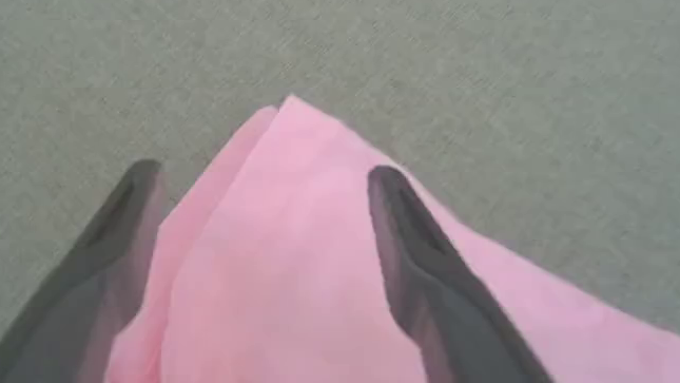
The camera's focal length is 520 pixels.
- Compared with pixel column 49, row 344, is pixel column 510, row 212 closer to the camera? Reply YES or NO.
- NO
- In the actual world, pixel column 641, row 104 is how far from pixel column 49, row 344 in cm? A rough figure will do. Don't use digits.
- Twenty-seven centimetres
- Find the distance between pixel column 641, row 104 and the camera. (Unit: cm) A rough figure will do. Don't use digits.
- Twenty-six centimetres
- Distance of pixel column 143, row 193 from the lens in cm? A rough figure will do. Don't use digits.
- Nine centimetres
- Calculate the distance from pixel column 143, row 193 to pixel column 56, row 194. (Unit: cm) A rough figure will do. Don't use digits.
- Fourteen centimetres
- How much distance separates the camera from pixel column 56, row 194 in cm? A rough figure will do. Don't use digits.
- Twenty-one centimetres
